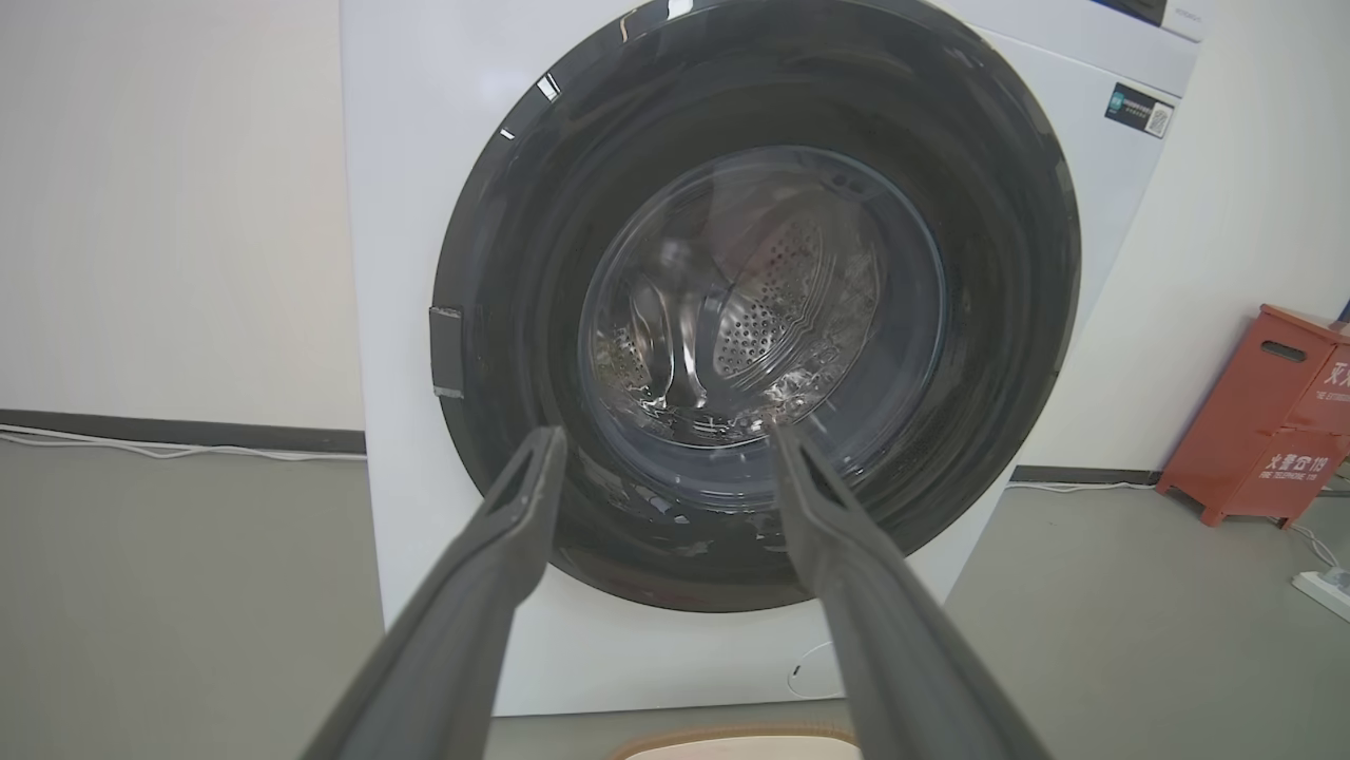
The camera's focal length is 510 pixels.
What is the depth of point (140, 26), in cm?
70.4
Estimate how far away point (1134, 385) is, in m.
1.01
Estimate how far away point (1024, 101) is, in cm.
32.3
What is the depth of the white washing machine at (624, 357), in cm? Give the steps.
True size ≈ 54.8 cm
Opposite edges: (362, 357), (1063, 357)
Apparent size = 1063 − 362 = 701 px
Depth = focal length × true size / apparent size = 510 × 54.8 / 701 = 39.9 cm
